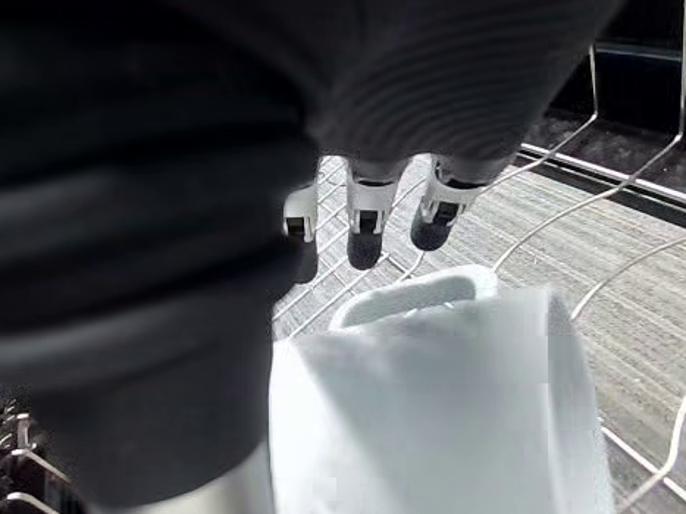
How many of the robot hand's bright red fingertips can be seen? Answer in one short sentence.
The fingertips aren't red; three black ones can be seen.
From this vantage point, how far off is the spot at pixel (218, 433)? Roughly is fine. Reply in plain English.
Estimated at 2 inches.
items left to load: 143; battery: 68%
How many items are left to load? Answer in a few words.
143 items
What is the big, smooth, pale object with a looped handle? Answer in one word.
Cup
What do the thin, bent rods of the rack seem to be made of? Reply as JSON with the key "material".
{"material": "metal"}
